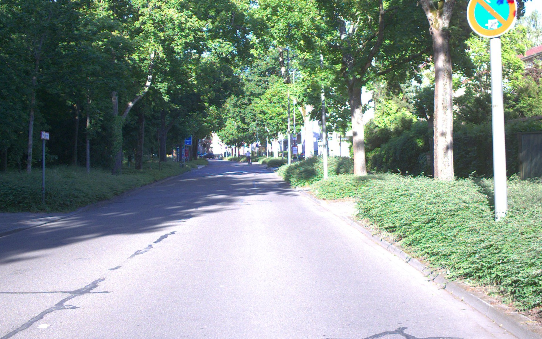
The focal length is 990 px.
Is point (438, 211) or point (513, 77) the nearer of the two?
point (438, 211)

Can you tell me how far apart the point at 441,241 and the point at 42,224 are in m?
12.6

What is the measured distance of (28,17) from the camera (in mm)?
28127

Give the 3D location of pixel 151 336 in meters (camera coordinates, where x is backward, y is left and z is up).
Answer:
(-8.25, 1.00, -1.39)

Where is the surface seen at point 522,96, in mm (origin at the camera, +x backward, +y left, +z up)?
(-40975, -10454, 3018)

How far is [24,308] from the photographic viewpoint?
1000cm

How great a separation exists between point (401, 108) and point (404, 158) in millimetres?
10318

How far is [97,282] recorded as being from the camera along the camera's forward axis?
11798 mm

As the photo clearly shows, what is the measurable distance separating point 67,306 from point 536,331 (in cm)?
468

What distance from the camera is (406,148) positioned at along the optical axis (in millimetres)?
45912

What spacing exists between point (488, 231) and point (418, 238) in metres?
2.79

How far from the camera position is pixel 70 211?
27860 mm

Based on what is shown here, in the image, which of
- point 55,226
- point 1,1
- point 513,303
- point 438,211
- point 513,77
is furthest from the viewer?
point 513,77

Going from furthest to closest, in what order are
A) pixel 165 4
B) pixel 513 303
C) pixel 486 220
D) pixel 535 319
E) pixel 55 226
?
pixel 165 4
pixel 55 226
pixel 486 220
pixel 513 303
pixel 535 319

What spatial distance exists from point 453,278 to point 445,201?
2.92 m

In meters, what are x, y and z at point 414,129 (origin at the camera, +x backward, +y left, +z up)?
(-48.13, -7.00, 1.94)

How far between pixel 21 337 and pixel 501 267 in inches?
184

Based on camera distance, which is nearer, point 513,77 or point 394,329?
point 394,329

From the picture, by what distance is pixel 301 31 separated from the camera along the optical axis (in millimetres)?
31347

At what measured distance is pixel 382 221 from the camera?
18990 millimetres

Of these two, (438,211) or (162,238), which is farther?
(162,238)

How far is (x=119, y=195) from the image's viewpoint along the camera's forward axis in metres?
35.2

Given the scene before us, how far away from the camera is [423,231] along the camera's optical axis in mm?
14267
